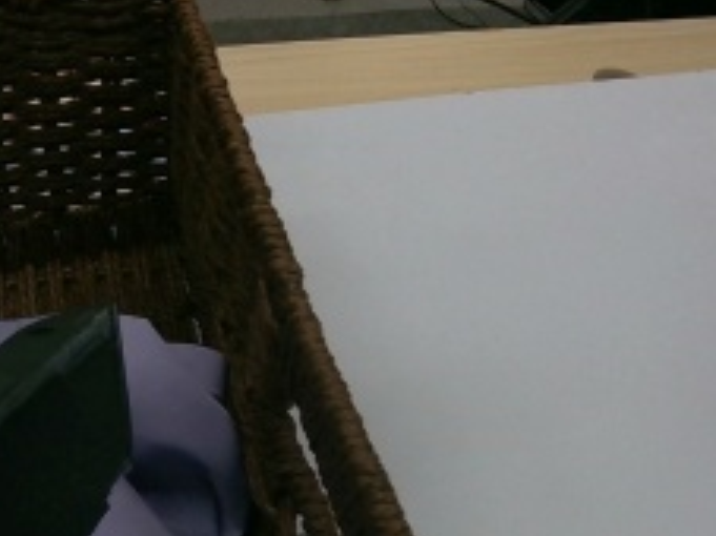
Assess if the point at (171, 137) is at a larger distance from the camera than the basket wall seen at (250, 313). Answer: yep
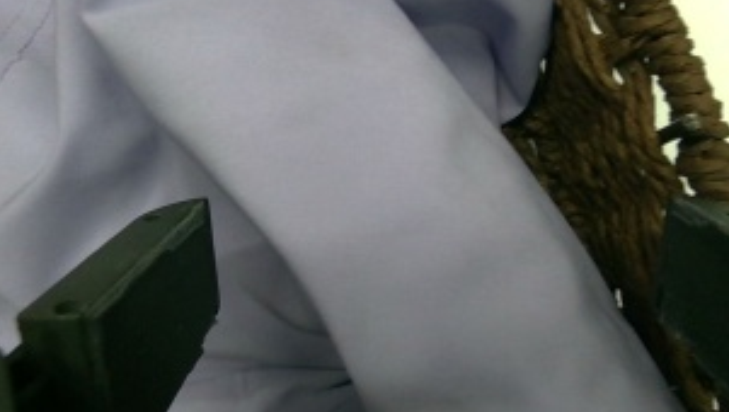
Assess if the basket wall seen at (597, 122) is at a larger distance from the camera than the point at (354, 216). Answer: yep
